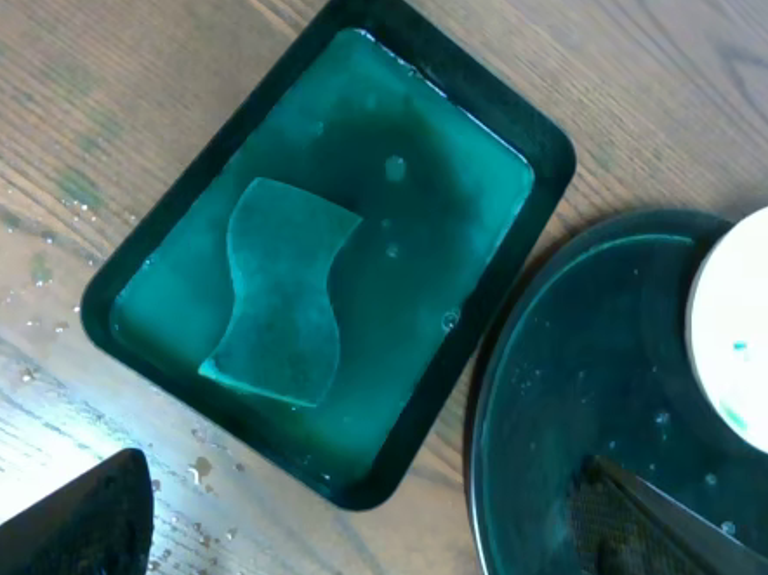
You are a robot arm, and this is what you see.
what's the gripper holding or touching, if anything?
it doesn't seem to be holding anything

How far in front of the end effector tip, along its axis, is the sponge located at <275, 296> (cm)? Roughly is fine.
approximately 22 cm

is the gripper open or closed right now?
it's open, with its two fingers spread wide apart.

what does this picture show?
a curvy green sponge-like piece sits in a dark rectangular tray of green liquid on a wet wooden table, next to a dark round dish and part of a white round object.

